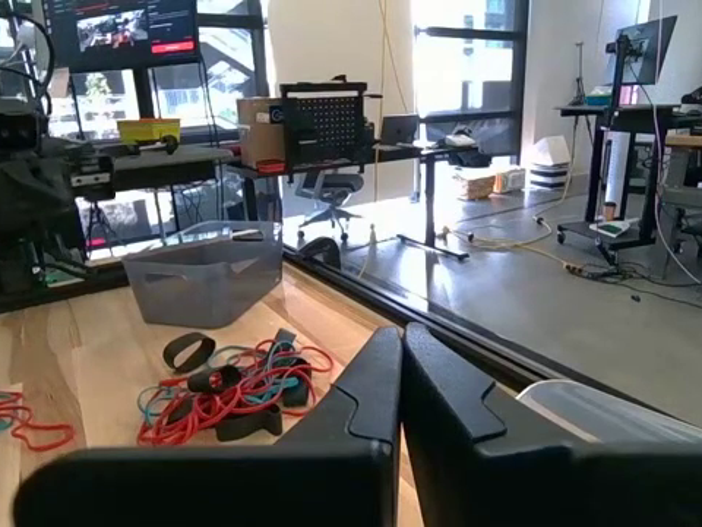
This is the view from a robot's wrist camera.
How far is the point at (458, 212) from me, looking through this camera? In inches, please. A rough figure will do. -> 179 inches.
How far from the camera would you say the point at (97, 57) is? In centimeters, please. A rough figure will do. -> 121 centimeters.
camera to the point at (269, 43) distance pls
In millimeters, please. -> 3438 millimeters.
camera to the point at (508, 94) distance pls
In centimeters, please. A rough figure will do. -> 512 centimeters.
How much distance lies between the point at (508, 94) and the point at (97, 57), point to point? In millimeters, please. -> 4750 millimeters.
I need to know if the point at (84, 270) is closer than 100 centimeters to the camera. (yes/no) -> Yes.
